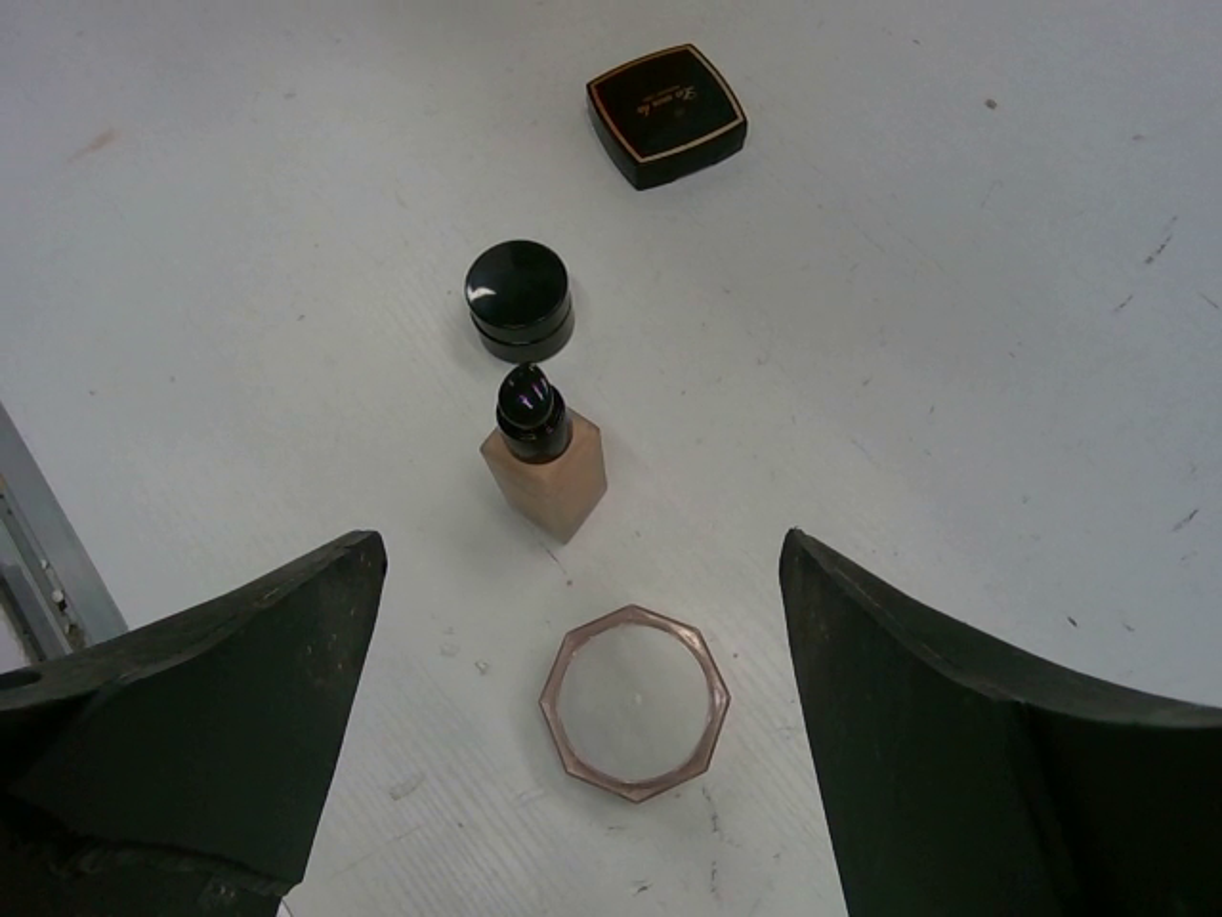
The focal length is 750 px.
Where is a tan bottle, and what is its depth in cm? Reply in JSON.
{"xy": [541, 453], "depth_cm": 24.7}
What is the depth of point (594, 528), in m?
0.317
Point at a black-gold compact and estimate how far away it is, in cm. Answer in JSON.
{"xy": [669, 115], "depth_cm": 36.8}
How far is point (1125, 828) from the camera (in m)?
0.055
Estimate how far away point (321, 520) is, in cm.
32.3
